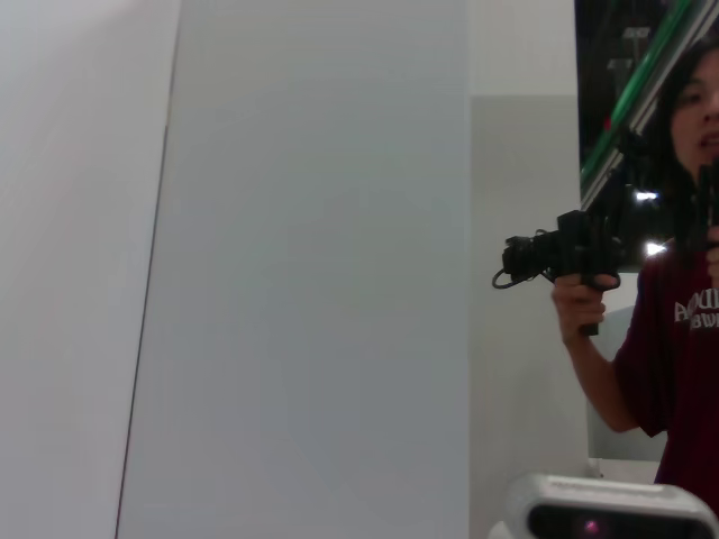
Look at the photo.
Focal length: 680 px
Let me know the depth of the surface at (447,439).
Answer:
It's about 77.1 centimeters away.
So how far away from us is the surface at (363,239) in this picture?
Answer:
It's about 82.6 centimeters away.
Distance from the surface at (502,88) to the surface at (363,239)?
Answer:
Estimated: 141.0 centimeters.
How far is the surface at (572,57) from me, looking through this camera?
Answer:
The depth is 205.7 centimeters.
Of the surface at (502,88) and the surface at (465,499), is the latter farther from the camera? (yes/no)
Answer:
no
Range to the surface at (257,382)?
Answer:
That's 78.6 centimeters.
